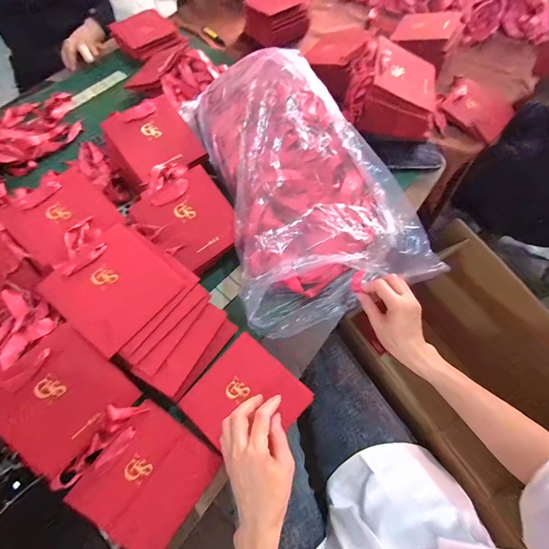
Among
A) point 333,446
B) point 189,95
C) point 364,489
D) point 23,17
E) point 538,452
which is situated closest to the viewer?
point 538,452

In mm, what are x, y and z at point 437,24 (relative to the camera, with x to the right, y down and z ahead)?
(413, -635, 753)

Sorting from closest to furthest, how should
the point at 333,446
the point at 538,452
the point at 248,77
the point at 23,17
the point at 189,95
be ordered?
the point at 538,452
the point at 333,446
the point at 248,77
the point at 189,95
the point at 23,17

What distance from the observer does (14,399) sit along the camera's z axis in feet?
1.206

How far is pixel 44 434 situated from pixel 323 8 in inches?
48.64

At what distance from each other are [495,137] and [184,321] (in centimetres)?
75.3

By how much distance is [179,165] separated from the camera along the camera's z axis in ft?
1.731

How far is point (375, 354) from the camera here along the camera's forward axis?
55.0 centimetres

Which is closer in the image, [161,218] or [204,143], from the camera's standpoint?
[161,218]

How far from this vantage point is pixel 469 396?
1.295ft

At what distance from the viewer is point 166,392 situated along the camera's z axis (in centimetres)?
41.3

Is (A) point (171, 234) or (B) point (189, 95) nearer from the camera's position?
(A) point (171, 234)

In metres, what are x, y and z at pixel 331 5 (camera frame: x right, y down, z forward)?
(0.175, -0.822, 0.908)

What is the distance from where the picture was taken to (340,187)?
508 millimetres

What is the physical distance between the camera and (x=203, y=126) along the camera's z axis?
58.3cm

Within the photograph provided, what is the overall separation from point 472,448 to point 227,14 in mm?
1353

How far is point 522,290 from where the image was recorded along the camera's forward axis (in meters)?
0.591

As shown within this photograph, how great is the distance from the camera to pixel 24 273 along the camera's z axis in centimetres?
45.1

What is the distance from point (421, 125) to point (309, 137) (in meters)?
0.268

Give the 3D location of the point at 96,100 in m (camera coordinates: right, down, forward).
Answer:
(-0.451, -0.440, 0.751)

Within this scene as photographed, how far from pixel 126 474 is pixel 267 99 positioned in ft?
1.952

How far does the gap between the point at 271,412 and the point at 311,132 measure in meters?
0.424
